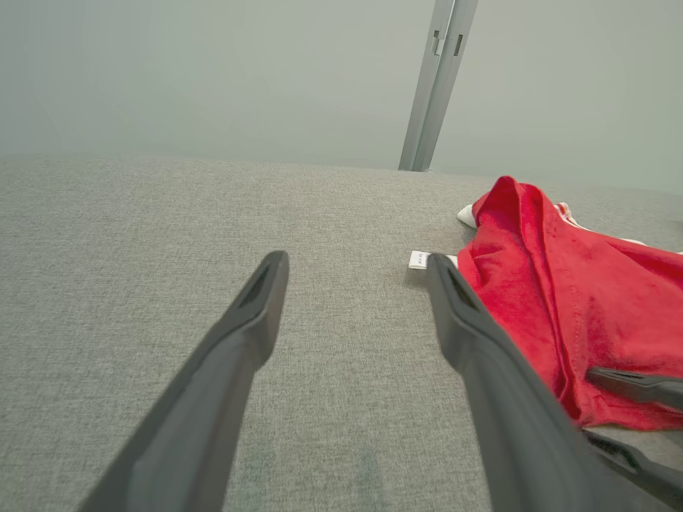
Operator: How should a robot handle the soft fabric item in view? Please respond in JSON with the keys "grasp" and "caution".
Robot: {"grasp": "Pinch a raised fold of the fabric gently between the fingers", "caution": "Lift slowly and avoid pulling on the attached tag"}
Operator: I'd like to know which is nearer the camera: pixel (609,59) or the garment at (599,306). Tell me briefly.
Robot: the garment at (599,306)
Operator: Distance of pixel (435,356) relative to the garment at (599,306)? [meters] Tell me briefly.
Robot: roughly 0.102 m
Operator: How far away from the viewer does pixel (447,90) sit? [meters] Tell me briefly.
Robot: Depth: 0.655 m.
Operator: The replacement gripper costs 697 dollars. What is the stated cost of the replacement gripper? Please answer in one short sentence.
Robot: The replacement gripper costs 697 dollars.
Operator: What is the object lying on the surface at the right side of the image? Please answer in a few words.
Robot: A crumpled red cloth item
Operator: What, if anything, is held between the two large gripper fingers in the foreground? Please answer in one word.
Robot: Nothing
